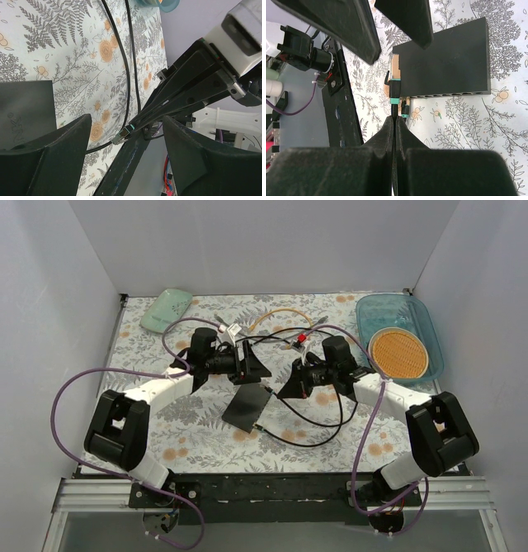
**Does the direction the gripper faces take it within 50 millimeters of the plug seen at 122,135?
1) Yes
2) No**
1

